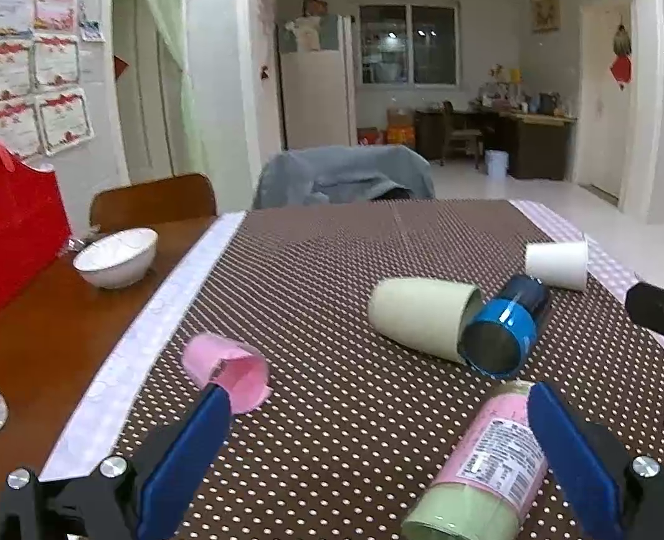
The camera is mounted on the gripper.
At which pixel can you see the brown dotted tablecloth, and how far away, in centimeters? Answer absent if you can't see it. [324, 461], 28.2 cm
Can the camera see the blue cup right now? Yes.
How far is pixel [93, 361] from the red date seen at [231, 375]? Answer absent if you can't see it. absent
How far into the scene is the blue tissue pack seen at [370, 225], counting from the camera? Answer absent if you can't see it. absent
